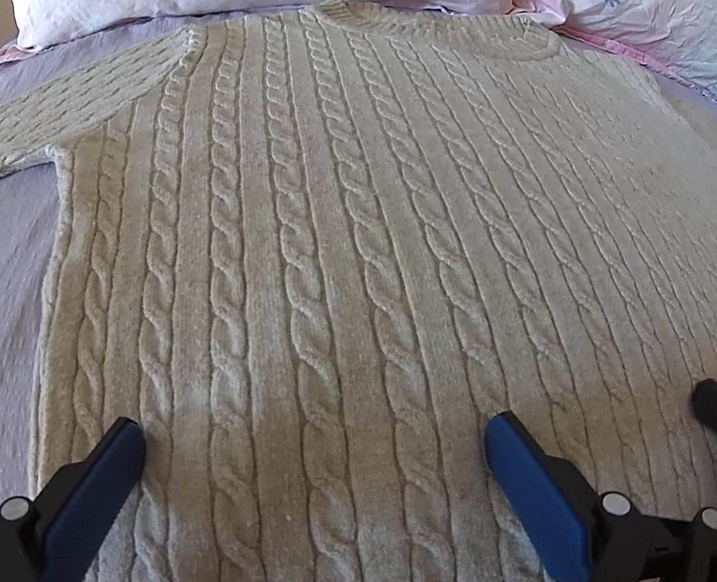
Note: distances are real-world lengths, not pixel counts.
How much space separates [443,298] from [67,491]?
12.5cm

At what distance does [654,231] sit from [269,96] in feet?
0.715

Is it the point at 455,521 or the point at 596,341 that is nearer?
the point at 455,521

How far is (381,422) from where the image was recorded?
0.376 feet

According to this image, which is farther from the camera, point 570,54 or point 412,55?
point 570,54

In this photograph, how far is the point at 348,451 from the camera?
0.109 metres

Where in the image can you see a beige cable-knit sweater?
[332, 247]

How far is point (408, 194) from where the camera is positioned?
16.7cm

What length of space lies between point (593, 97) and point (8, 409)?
38.6 cm

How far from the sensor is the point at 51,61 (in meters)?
0.258

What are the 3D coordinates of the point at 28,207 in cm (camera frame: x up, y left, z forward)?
(4.6, 16.8, 15.8)

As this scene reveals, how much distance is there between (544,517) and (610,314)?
98mm

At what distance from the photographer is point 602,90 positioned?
0.849 feet

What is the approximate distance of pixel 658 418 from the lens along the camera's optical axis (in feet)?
0.390

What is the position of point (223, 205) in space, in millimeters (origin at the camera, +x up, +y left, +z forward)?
(35, 54, 157)

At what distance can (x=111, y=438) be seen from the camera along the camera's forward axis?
0.086 m

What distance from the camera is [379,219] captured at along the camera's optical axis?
157 mm

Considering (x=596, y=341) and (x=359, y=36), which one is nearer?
(x=596, y=341)
